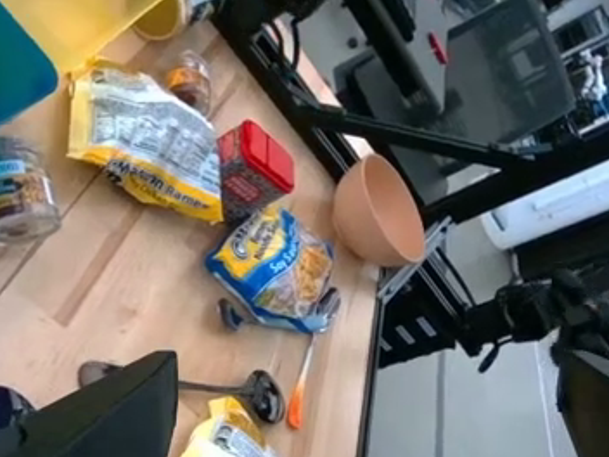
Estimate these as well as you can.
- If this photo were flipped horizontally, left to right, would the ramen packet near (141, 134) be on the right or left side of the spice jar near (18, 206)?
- Left
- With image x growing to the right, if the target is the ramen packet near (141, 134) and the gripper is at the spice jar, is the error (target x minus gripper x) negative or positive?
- Positive
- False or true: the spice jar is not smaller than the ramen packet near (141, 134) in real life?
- False
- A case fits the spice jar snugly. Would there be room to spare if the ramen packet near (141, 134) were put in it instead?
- No
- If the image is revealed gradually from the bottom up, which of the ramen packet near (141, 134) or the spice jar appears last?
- The ramen packet
